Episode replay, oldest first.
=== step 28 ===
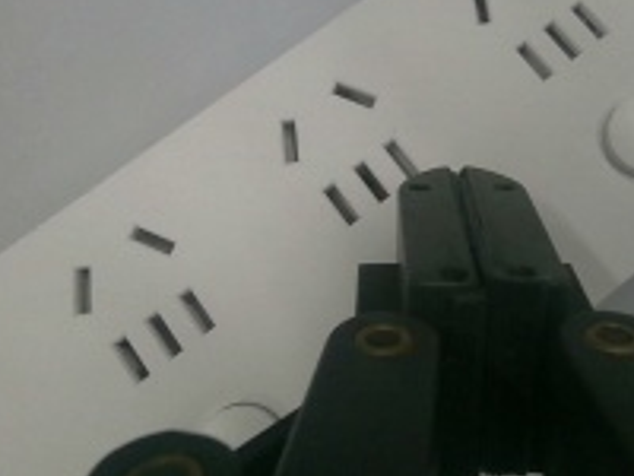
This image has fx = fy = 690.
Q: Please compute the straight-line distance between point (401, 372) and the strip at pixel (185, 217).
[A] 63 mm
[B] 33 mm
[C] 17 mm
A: [A]
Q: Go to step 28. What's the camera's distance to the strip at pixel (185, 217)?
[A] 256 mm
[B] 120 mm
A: [B]
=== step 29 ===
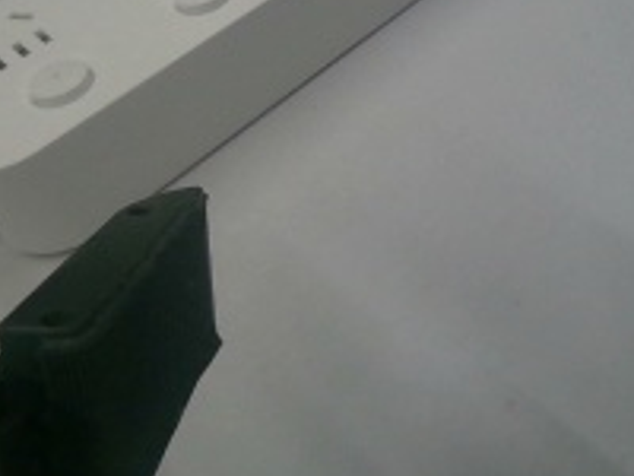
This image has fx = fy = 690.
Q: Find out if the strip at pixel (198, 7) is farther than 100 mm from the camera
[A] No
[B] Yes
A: [B]
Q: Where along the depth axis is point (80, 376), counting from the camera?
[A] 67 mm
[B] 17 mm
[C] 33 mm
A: [A]
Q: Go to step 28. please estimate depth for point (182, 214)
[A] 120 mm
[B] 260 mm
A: [A]
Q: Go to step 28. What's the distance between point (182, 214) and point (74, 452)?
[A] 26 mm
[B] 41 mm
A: [B]
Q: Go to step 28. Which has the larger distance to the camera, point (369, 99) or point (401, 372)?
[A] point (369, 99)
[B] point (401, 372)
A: [A]
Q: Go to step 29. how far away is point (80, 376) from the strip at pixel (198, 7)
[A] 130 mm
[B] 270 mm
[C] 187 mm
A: [A]
